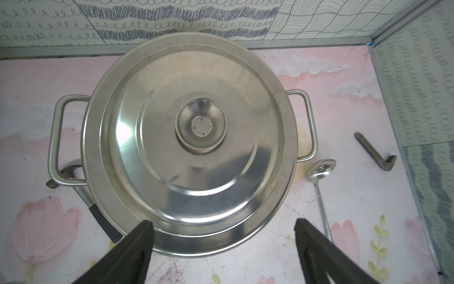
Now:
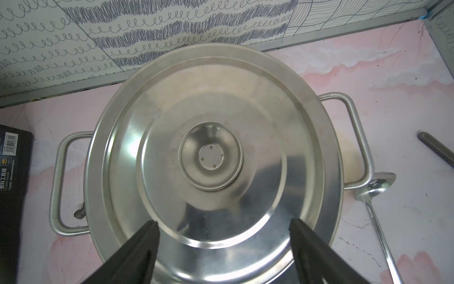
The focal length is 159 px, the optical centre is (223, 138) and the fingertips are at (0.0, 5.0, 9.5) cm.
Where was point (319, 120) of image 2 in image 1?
[285, 109]
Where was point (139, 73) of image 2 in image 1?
[138, 49]
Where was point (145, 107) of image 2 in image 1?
[145, 79]
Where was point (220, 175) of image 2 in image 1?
[207, 142]
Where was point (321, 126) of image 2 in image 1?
[285, 113]
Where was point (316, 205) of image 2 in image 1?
[274, 177]
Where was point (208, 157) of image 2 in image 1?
[198, 127]
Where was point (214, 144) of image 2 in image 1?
[204, 117]
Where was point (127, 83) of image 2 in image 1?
[125, 56]
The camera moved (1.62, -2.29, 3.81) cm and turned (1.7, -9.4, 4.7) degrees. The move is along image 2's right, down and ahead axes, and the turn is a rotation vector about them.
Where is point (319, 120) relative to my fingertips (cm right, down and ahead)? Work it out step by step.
Match in image 1: (285, 109)
Lens distortion: small, but non-square pixels can throw off triangulation
Estimated depth ≈ 17.3 cm
Right of the camera ≈ 10.4 cm
Down from the camera ≈ -1.8 cm
Offset = (right, down, depth) - fingertips = (10.4, -1.8, 17.3) - (0.0, 5.0, 9.5) = (10.4, -6.8, 7.8) cm
Would the fingertips close on that exact spot? no
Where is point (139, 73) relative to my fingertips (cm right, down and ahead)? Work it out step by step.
Match in image 1: (138, 49)
Lens distortion: small
With the camera's turn undone = (138, 49) rotated by (-1.7, 9.4, -4.7) degrees = (164, 67)
Parallax in x = 164 - 139 = 25 px
Pixels from centre = 164 - 223 = -59 px
Depth = (focal length * move right - pixels from centre * move ahead) / parallax = (159 * 1.62 - (-59) * 3.81) / 25 = (257.58 - (-224.79)) / 25 = 482.37 / 25 = 19.3 cm
Right of the camera ≈ -10.3 cm
Down from the camera ≈ -7.3 cm
Offset = (right, down, depth) - fingertips = (-10.3, -7.3, 19.3) - (0.0, 5.0, 9.5) = (-10.3, -12.3, 9.8) cm
Would the fingertips close on that exact spot? no
